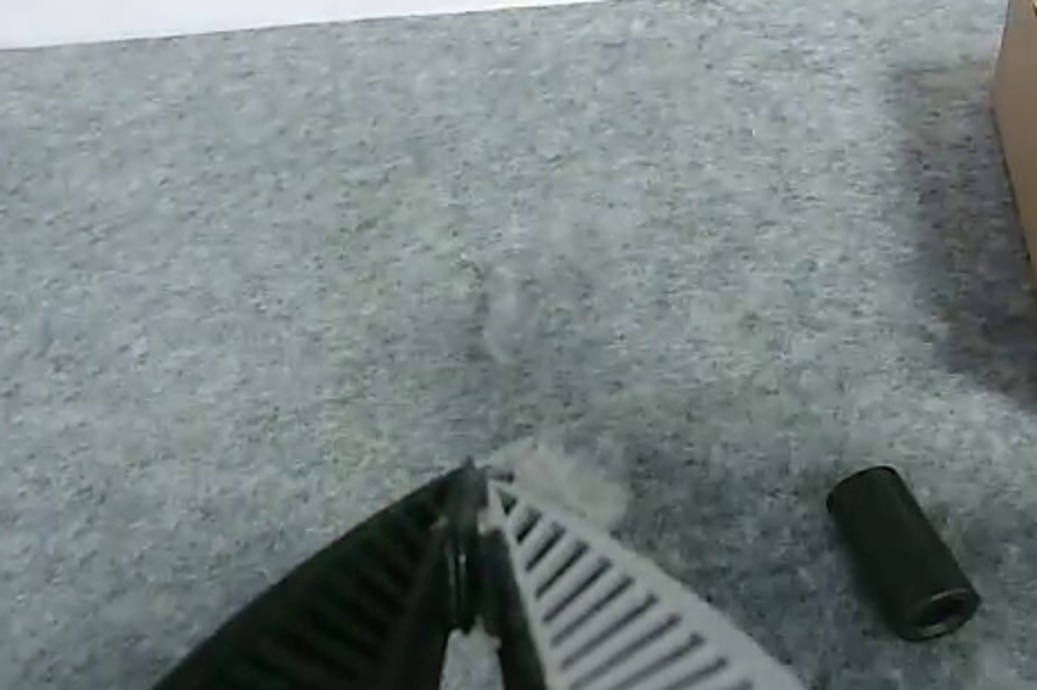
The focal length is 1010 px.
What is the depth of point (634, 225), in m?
0.319
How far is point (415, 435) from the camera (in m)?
0.267
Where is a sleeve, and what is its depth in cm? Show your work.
Pixel: (903, 556)
Edges: (859, 579), (937, 531)
Size in the image = √((937 − 859)² + (579 − 531)²) = 92 px
Real size ≈ 1.9 cm
Depth = focal length × real size ÷ size in the image = 1010 × 1.9 ÷ 92 = 20.9 cm
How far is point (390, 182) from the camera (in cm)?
35.7
